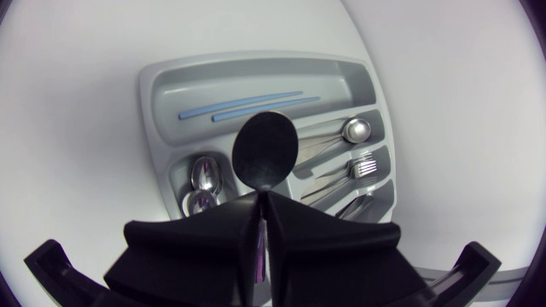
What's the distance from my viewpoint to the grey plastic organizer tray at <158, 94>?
~17.3 centimetres

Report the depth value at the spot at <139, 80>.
~14.3 centimetres

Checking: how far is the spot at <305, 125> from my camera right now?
~21.0 centimetres

